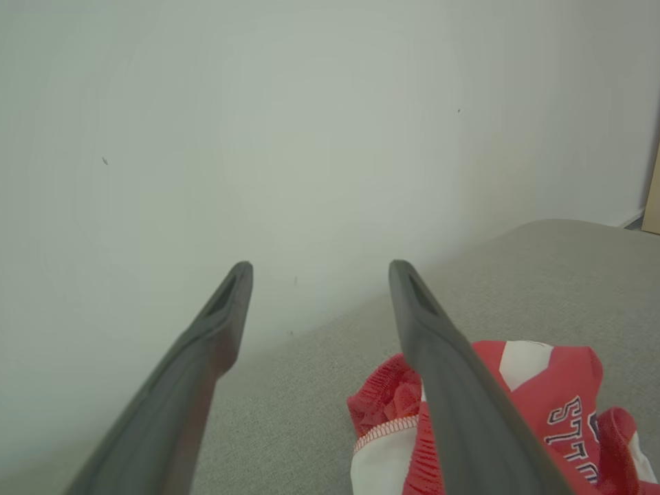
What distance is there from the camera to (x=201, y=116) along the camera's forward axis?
0.422 meters

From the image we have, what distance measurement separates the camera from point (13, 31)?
0.317 meters

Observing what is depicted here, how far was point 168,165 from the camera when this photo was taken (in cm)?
41.5

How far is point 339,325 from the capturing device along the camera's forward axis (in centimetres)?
41.4

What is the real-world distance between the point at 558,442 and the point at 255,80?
1.580ft

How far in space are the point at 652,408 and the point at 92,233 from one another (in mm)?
578

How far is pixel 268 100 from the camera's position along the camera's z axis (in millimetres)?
459

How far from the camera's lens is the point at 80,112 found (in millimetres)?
360

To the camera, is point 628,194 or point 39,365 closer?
point 39,365

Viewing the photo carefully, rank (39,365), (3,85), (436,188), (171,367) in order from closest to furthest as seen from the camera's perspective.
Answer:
(171,367)
(3,85)
(39,365)
(436,188)

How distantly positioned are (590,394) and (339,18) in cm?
52.3

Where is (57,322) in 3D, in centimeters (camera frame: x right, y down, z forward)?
(-34.2, 9.4, 38.8)

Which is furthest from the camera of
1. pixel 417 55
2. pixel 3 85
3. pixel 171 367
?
pixel 417 55

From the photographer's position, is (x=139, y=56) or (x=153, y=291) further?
(x=153, y=291)

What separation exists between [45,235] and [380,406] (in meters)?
0.413

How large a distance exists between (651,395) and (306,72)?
0.516 metres

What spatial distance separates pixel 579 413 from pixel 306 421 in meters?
0.197

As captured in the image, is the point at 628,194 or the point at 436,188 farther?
the point at 628,194

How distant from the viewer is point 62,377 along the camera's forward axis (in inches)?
15.82

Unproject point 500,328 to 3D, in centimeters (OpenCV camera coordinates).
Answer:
(18.2, 8.7, 35.6)

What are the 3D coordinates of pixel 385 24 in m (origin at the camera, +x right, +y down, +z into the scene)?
(0.084, -0.341, 0.516)

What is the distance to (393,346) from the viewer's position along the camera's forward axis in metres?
0.354

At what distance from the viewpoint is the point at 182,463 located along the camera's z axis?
2.30 inches
